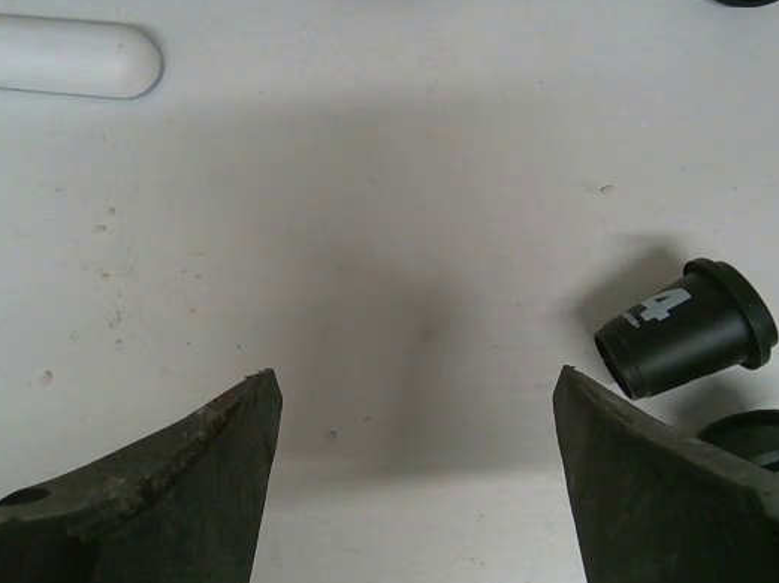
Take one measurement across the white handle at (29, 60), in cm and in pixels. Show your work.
Real span: about 2.5 cm
Edge pixels: (27, 90), (33, 19)
Apparent span = sqrt((33 - 27)^2 + (90 - 19)^2) = 71 px
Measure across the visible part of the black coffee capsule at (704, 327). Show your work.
Real span: about 4.5 cm
Edge pixels: (618, 385), (756, 293)
Apparent span = sqrt((756 - 618)^2 + (385 - 293)^2) = 166 px
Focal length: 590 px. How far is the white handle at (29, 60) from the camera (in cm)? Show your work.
Distance = focal length * real span / apparent span = 590 * 2.5 / 71 = 20.8 cm
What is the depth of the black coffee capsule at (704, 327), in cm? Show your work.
Distance = focal length * real span / apparent span = 590 * 4.5 / 166 = 16.0 cm
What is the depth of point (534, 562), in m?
0.18
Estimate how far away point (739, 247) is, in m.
0.20
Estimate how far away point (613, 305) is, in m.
0.19
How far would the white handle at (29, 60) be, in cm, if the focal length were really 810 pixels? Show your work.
Distance = focal length * real span / apparent span = 810 * 2.5 / 71 = 28.5 cm
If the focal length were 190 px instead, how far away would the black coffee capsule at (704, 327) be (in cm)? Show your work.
Distance = focal length * real span / apparent span = 190 * 4.5 / 166 = 5.2 cm
